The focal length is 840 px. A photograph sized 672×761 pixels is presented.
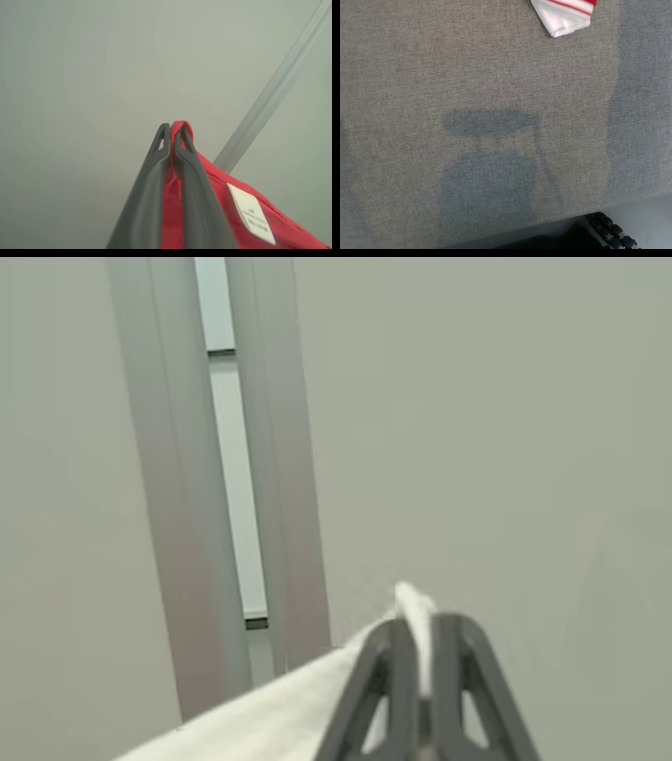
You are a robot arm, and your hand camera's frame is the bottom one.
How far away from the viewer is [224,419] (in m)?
0.429

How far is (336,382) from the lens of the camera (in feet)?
1.369

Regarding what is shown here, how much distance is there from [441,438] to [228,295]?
0.124 meters

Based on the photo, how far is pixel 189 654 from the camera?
1.446 feet

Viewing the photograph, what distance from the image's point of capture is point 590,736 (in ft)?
1.406

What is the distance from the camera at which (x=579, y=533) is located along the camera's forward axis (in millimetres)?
416

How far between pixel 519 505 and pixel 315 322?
5.25 inches

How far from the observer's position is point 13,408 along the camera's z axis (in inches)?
16.91

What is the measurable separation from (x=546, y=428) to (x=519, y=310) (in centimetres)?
5.8

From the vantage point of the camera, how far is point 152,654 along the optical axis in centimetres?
44.1

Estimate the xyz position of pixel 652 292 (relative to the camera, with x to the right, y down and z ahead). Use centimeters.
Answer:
(15.0, -10.2, 39.7)

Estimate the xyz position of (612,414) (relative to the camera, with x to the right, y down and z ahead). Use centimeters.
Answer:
(13.5, -4.5, 40.7)

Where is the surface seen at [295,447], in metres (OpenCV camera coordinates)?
(-0.020, -0.030, 0.425)

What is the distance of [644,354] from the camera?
40.2cm

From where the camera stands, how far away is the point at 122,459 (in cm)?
43.1

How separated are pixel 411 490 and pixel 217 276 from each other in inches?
5.44
